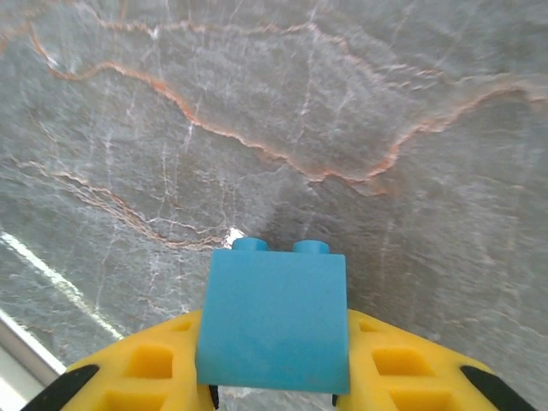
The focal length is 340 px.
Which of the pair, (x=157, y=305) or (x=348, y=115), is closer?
(x=348, y=115)

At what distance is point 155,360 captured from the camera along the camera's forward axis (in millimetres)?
68

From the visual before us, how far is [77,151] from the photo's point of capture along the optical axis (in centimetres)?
11.6

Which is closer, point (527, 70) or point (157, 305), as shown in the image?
point (527, 70)

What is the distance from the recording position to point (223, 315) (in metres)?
0.07

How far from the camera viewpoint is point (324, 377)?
2.60 inches

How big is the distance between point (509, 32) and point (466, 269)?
6.3cm

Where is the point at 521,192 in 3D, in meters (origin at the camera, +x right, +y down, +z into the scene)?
(0.065, -0.003, 0.088)

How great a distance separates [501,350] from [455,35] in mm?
88

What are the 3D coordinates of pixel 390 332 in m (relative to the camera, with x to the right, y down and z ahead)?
(0.026, 0.030, 0.078)

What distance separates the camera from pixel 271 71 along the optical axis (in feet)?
0.32

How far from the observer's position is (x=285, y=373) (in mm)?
67

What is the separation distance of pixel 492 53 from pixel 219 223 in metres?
0.09

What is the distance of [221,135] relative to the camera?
0.10 meters

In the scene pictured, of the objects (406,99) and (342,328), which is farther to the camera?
(406,99)

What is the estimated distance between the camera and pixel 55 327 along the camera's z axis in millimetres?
128
